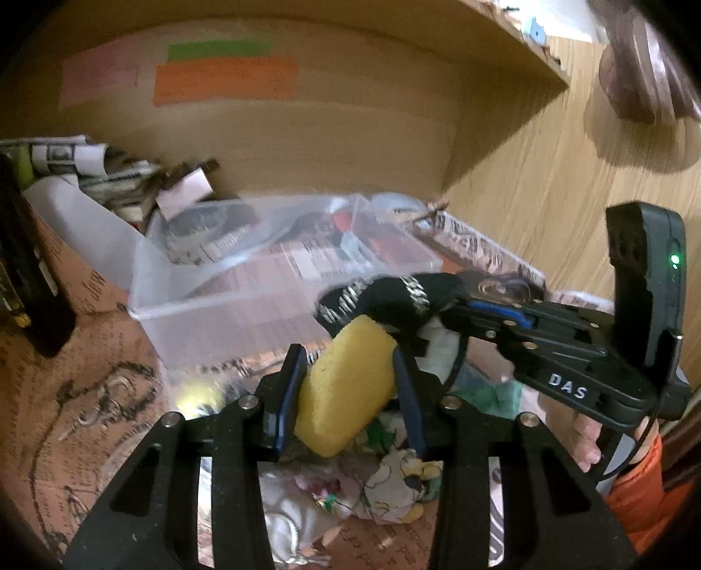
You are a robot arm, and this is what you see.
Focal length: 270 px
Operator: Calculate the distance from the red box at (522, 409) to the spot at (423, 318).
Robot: I can't tell, because I don't see any red box.
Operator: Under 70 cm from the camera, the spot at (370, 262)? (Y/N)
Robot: Y
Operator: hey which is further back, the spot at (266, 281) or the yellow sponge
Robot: The spot at (266, 281) is further away.
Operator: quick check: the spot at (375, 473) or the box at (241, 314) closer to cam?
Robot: That would be the spot at (375, 473).
